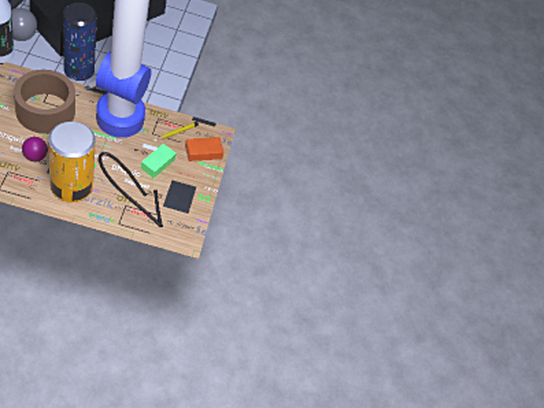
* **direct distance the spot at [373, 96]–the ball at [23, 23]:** 4 ft
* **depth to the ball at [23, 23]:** 4 ft
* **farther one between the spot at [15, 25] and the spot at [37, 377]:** the spot at [37, 377]
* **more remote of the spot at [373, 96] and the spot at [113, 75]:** the spot at [373, 96]
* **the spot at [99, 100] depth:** 4 ft
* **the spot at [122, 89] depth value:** 4 ft
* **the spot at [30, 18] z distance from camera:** 4 ft
